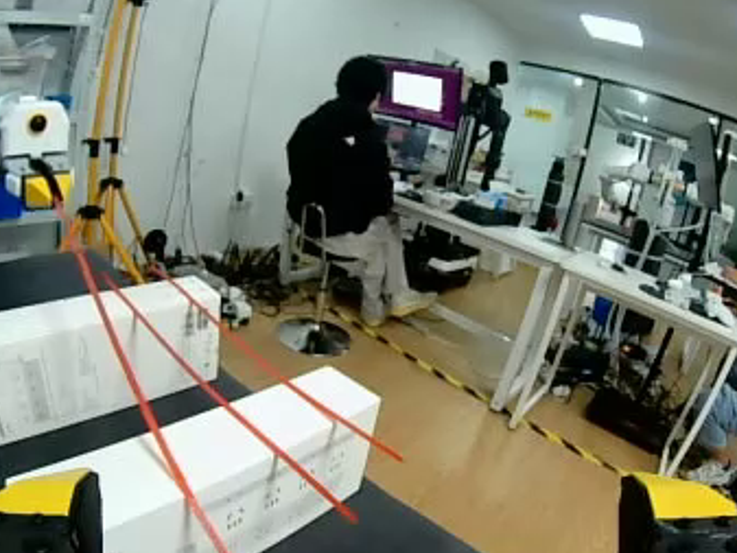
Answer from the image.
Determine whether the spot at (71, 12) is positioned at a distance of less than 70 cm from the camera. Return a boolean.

false

